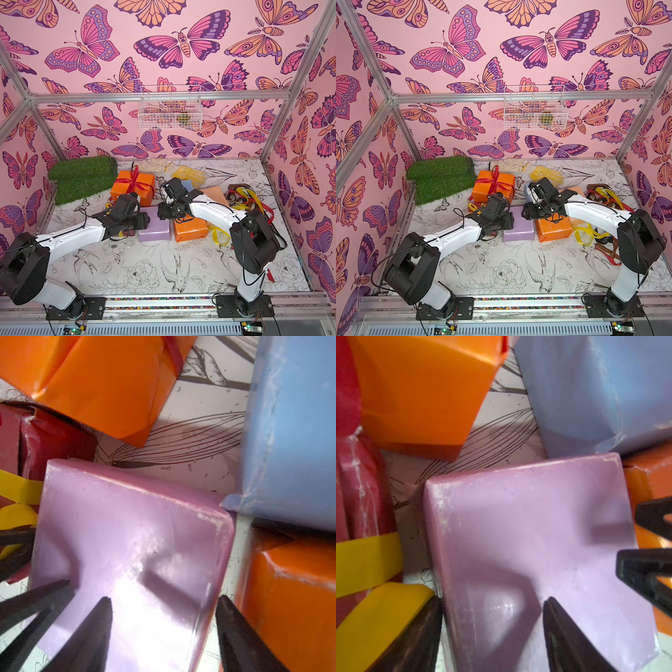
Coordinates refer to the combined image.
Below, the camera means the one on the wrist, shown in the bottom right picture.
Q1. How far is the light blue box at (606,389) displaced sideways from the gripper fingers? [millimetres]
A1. Right by 79 millimetres.

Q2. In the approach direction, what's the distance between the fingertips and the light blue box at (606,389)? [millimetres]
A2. About 89 millimetres.

